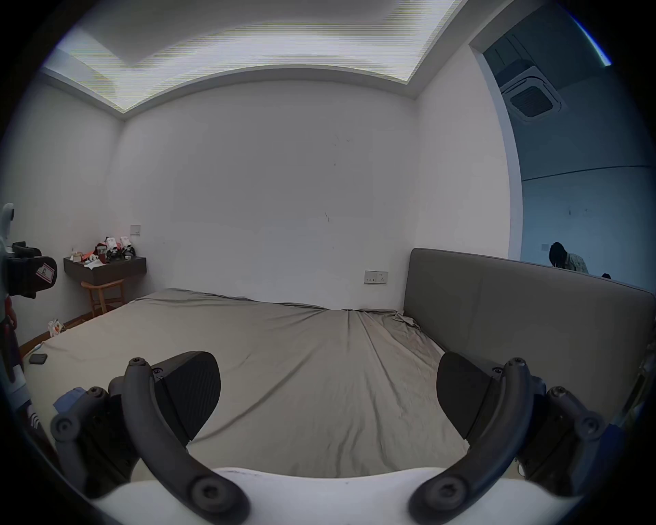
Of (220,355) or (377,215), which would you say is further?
(377,215)

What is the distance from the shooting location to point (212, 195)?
1211 mm

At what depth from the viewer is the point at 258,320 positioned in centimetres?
102.4

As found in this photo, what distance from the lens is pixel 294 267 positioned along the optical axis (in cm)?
132.2

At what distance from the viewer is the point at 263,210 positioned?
1.254 meters

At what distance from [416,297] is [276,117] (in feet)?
5.324

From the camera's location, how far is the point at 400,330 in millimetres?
1044

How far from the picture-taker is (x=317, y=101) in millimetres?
1145

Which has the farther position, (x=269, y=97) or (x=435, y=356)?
(x=269, y=97)

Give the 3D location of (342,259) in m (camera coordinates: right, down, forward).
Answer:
(0.098, -0.026, 1.332)

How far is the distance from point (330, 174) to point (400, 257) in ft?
2.519

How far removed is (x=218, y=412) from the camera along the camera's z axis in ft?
1.249

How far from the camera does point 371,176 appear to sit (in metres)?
1.260

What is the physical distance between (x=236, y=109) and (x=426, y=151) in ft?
4.927

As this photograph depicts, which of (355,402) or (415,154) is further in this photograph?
(415,154)

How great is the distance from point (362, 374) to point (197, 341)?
712 mm

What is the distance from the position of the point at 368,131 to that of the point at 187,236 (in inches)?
62.19

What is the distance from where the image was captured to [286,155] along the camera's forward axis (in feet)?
3.961

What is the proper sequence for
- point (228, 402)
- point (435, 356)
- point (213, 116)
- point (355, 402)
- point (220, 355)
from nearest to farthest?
point (228, 402)
point (355, 402)
point (220, 355)
point (435, 356)
point (213, 116)

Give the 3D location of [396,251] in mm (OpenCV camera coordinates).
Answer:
(496, -82, 1342)

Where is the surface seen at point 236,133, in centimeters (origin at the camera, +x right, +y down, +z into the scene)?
(-68.7, -97.5, 114.9)

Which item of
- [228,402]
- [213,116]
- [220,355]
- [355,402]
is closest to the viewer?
[228,402]

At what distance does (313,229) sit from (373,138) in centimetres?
82.2
